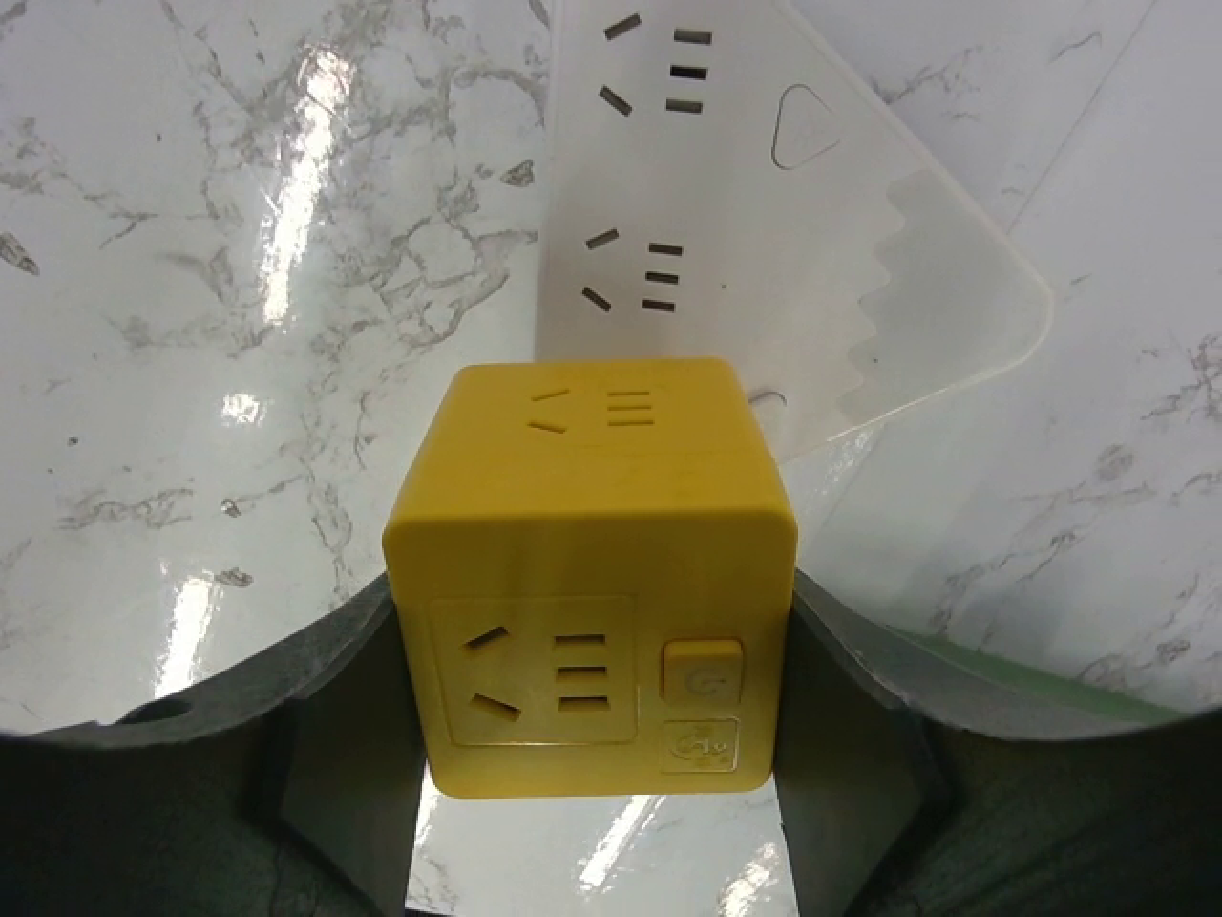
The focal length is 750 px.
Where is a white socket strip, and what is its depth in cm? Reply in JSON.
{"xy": [749, 214], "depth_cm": 19.5}
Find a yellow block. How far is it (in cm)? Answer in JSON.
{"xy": [592, 535], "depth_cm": 10.4}
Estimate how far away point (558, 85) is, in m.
0.180
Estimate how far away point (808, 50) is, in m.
0.180
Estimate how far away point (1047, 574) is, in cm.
26.1
